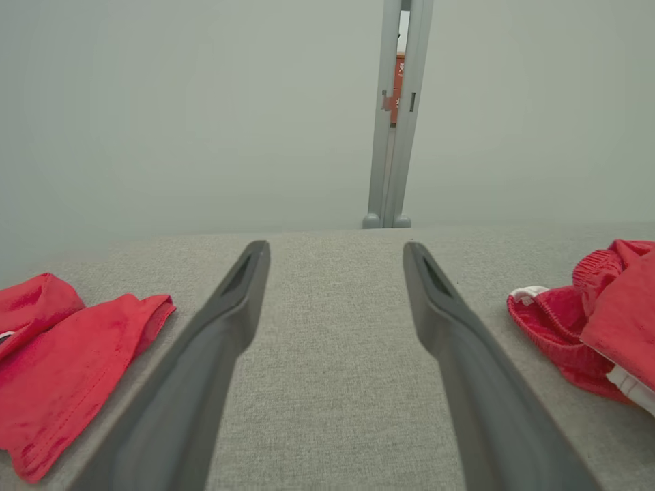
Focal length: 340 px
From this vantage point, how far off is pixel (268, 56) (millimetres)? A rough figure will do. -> 572 mm
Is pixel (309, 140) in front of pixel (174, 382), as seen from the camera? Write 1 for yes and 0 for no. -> 0
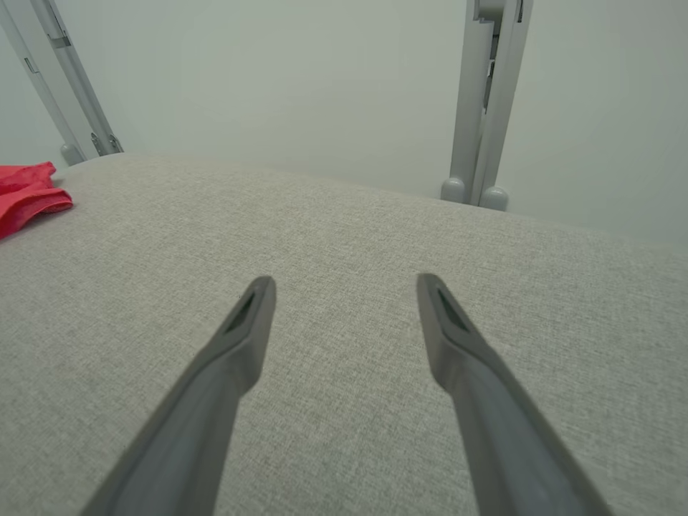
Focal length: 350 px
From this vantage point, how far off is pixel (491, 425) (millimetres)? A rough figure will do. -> 66 mm
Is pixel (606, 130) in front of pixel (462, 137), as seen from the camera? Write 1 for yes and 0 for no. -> 1
